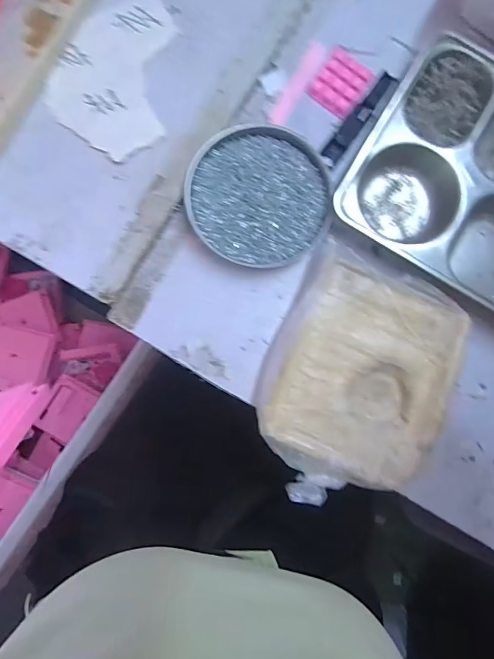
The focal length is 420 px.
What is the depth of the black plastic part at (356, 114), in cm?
43.4
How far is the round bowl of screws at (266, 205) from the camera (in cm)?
41.2
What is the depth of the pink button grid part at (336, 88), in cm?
43.3
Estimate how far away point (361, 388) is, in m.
0.37
